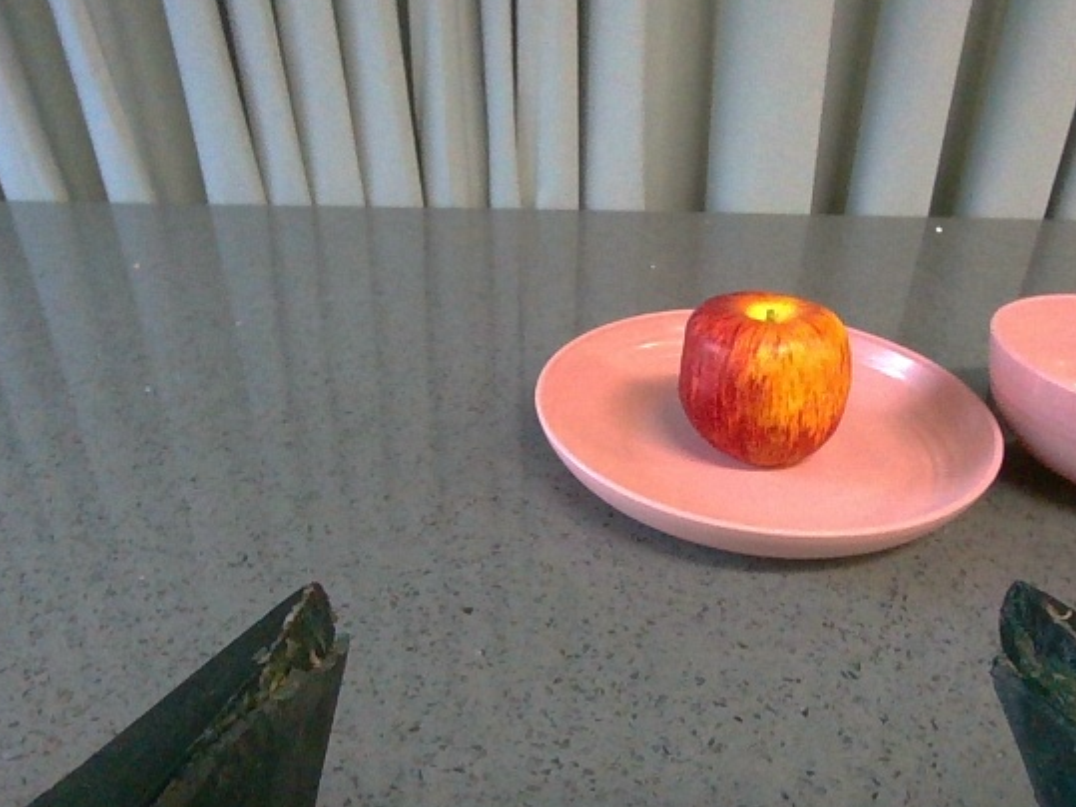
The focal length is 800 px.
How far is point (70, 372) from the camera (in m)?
0.415
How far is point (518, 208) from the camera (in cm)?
72.3
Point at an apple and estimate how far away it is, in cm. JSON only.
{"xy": [765, 370], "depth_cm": 29.2}
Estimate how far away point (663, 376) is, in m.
0.401
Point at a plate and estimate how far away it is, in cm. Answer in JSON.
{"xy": [911, 456], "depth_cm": 33.9}
